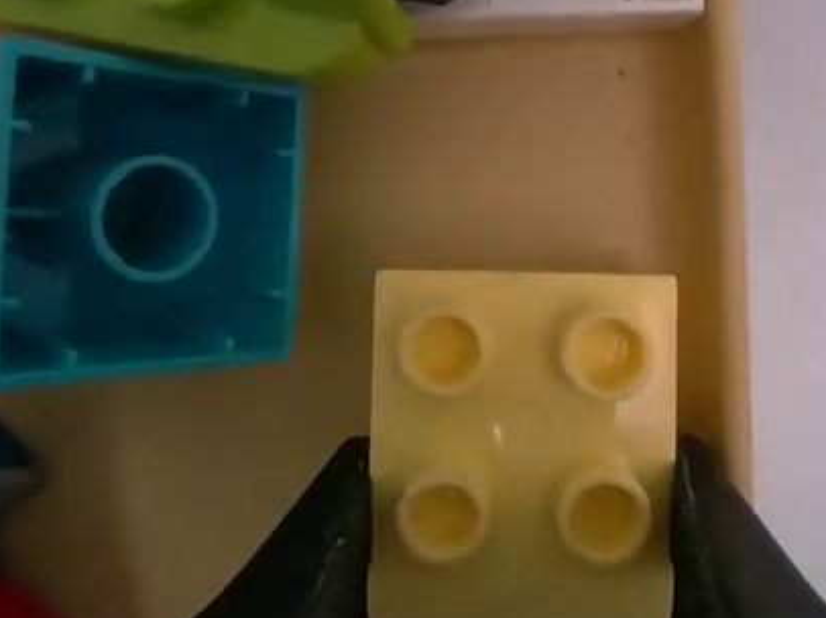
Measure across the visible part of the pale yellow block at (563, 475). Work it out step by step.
Physical size ≈ 3.1 cm
Opposite edges: (372, 473), (669, 477)
Size in the image = √((669 − 372)² + (477 − 473)²) = 297 px
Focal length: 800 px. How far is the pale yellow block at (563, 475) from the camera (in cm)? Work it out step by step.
Distance = focal length × physical size / size in the image = 800 × 3.1 / 297 = 8.4 cm
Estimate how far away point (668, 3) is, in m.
0.092
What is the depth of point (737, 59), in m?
0.098
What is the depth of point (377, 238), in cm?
10.1
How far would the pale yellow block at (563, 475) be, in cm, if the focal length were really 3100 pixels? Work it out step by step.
Distance = focal length × physical size / size in the image = 3100 × 3.1 / 297 = 32.4 cm
